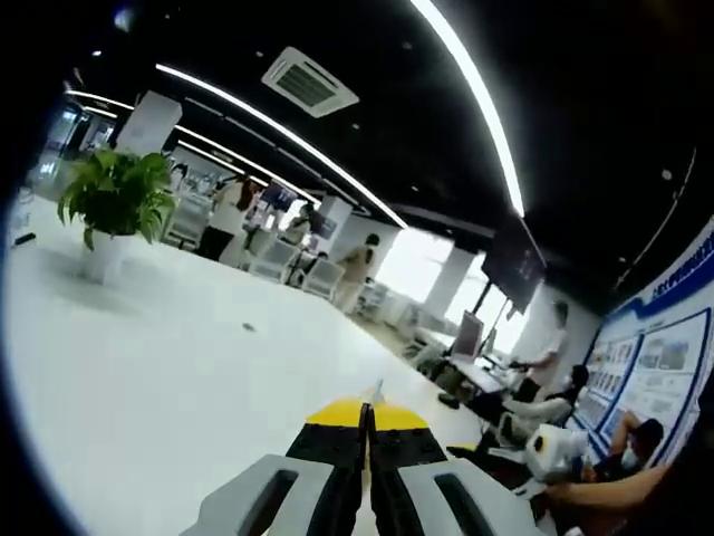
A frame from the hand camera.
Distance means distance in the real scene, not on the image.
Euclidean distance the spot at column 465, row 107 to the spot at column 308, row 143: 283.9 cm.
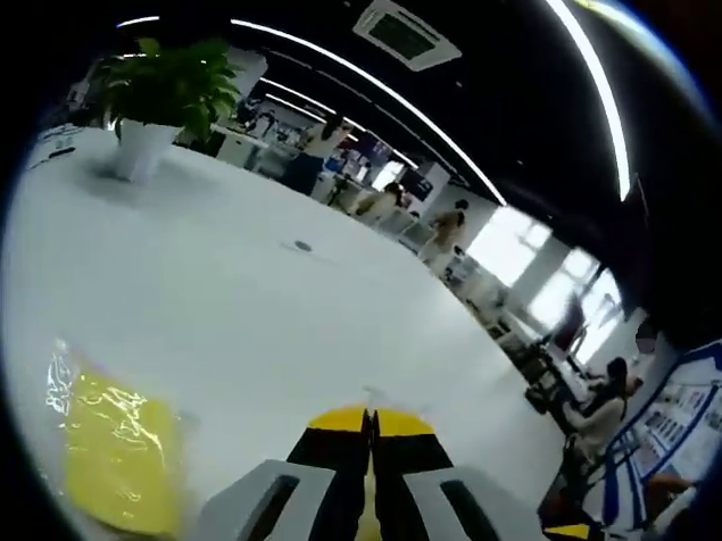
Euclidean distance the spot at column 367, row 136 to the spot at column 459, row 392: 332.2 cm.
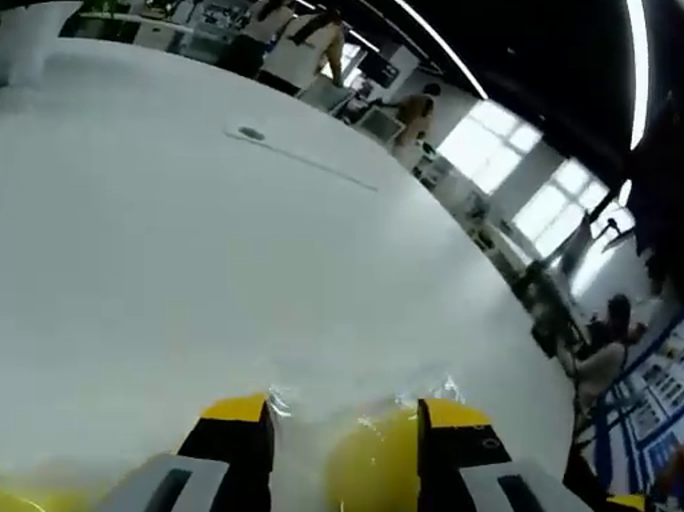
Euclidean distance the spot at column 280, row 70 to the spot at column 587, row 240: 210.6 cm.
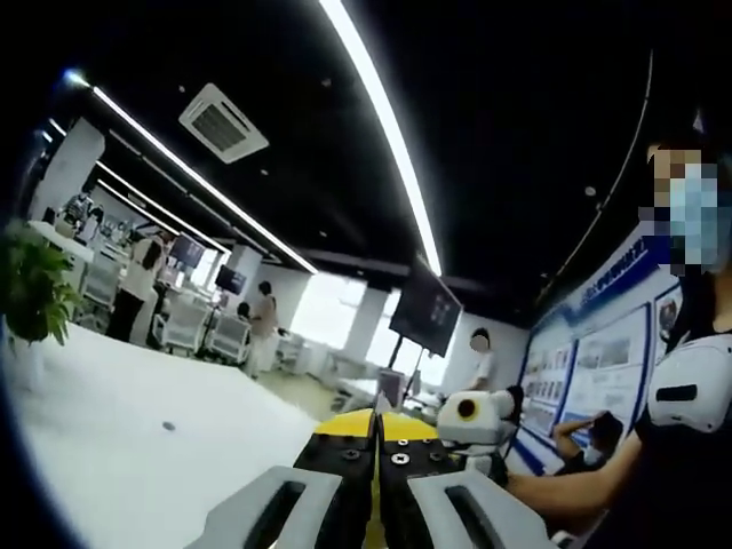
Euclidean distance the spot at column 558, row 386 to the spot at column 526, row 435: 84.6 cm.
